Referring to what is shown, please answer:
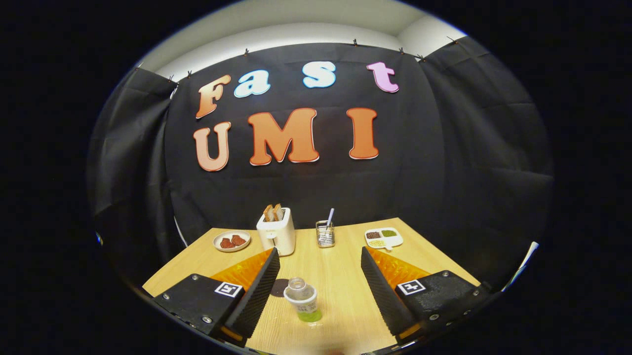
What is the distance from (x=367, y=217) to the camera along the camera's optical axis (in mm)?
819

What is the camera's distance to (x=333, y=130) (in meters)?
0.740

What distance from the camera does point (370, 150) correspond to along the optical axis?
2.496ft

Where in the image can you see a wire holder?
(325,234)

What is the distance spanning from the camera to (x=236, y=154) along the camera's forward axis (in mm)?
755

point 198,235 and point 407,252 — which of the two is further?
point 198,235

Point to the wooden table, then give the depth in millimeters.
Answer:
(340, 276), 407 millimeters

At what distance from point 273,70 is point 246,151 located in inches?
22.83

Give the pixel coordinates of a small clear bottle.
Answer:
[303, 301]

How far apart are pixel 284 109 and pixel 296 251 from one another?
74.4 cm

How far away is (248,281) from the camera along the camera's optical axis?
8.2 cm

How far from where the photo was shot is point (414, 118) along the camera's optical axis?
0.740 metres

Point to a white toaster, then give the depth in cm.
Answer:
(276,232), 51.9 cm

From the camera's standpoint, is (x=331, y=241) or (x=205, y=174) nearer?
(x=331, y=241)

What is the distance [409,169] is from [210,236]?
113.7cm

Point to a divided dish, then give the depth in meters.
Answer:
[383,237], 0.586 meters

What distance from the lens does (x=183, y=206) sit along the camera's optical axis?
0.841 metres

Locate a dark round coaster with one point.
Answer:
[279, 287]

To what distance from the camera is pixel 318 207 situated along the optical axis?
800 mm

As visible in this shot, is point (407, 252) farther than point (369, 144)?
No

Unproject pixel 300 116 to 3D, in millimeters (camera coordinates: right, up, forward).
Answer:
(-97, 376, 715)

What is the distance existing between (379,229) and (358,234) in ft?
0.319

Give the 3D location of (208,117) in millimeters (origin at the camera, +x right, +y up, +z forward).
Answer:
(-685, 465, 722)
